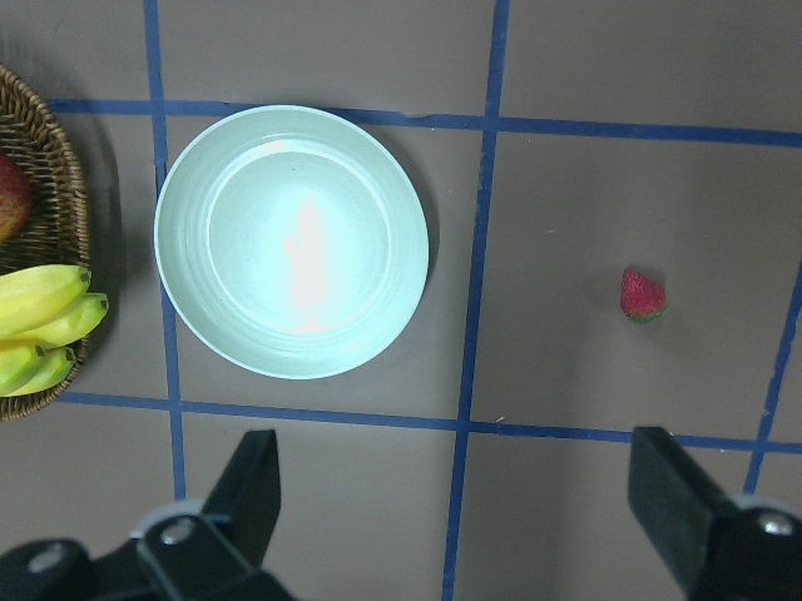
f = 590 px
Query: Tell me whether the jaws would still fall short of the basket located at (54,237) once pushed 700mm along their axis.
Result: Nope.
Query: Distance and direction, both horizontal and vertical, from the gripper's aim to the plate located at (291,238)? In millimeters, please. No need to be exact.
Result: Left 106mm and up 25mm.
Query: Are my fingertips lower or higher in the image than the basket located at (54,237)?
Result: Lower.
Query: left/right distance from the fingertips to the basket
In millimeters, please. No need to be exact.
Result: Left 285mm.
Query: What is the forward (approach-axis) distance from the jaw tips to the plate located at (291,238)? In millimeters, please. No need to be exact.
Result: 283mm.
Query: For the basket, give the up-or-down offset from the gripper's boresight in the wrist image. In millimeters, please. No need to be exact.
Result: Up 26mm.
